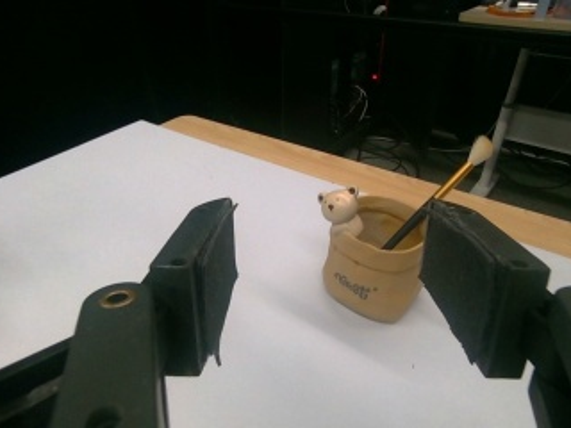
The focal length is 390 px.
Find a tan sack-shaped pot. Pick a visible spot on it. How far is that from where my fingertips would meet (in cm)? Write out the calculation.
Where the fingertips would meet: at (326, 236), depth ≈ 11.2 cm
Tan sack-shaped pot: at (370, 275), depth ≈ 28.6 cm
Forward = object depth − fingertip depth = 28.6 − 11.2 = 17.4 cm
Right of the fingertips ≈ 4.6 cm
Down from the fingertips ≈ 3.9 cm
Total distance = √(forward² + right² + down²) = √(17.4² + 4.6² + 3.9²) = 18.4 cm
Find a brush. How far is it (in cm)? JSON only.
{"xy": [480, 150], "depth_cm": 27.9}
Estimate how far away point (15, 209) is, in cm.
47.2
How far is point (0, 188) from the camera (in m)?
0.52
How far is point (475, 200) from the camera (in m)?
0.49
